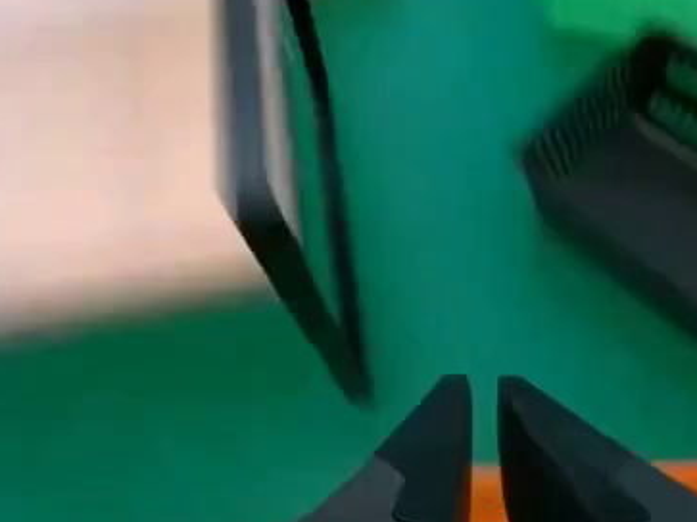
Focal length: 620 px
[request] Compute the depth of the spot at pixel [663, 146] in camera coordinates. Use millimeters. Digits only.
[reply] 328
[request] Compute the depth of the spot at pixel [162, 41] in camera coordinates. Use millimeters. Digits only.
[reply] 207
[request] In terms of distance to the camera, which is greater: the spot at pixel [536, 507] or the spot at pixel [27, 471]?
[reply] spot at pixel [27, 471]
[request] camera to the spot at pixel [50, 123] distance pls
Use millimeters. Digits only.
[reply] 198
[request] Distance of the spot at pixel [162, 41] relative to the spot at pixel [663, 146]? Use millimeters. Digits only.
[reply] 261
